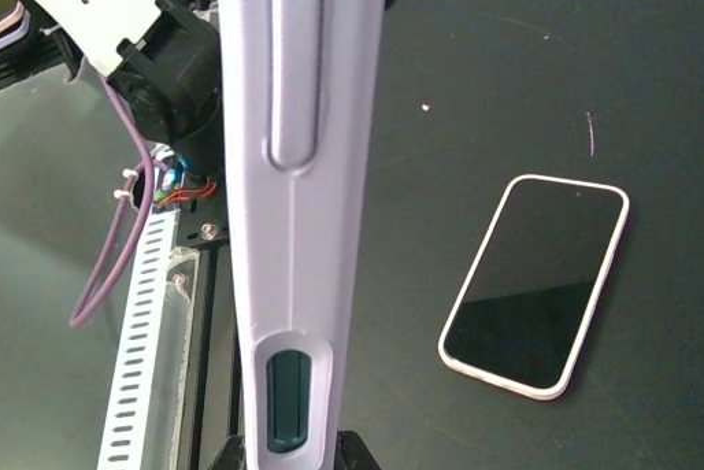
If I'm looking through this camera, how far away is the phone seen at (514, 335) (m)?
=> 0.323 m or so.
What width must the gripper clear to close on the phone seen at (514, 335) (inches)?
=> Maybe 2.9 in.
